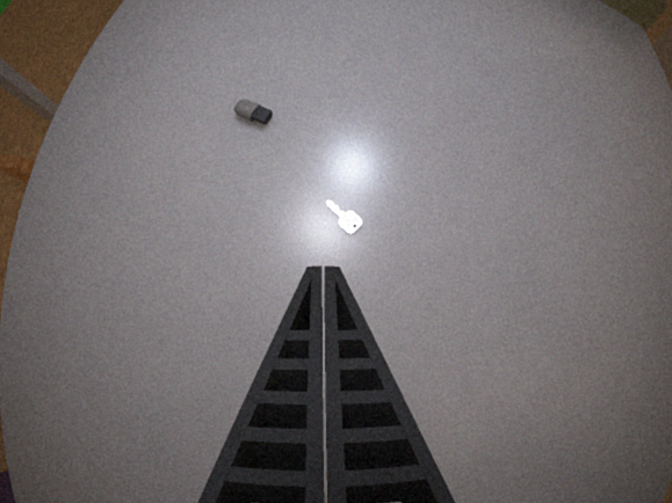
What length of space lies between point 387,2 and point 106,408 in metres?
0.634

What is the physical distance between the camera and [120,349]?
286mm

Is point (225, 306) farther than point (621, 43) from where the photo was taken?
No

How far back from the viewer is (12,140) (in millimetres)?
1172

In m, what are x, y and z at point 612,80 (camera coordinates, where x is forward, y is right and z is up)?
(0.341, 0.456, 0.280)

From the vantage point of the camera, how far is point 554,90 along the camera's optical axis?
333 mm

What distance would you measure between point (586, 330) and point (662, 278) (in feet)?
0.594

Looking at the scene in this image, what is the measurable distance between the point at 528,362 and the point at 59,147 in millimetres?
657

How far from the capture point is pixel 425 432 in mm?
270

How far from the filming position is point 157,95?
13.30 inches

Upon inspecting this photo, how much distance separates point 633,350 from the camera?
0.274 meters

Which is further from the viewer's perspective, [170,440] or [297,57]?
[297,57]

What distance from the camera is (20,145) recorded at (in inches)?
45.65

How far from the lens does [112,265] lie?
0.302 meters

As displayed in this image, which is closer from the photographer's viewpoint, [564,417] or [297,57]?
[564,417]

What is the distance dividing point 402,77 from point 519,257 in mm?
240

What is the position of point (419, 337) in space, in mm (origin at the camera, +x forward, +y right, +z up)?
(286, 77, -80)
